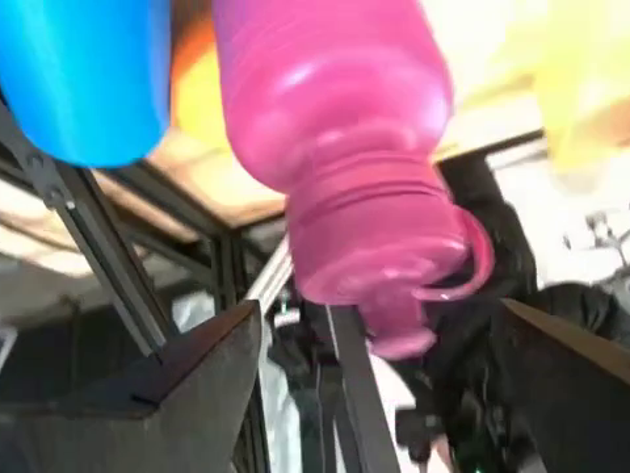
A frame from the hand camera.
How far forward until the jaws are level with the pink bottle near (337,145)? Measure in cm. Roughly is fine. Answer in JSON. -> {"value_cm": 2}
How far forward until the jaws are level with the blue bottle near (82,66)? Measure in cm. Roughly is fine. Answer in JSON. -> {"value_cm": 8}
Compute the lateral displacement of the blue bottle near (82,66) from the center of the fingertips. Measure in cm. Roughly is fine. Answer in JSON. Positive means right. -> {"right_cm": -11}
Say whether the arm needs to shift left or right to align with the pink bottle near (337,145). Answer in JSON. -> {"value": "left"}
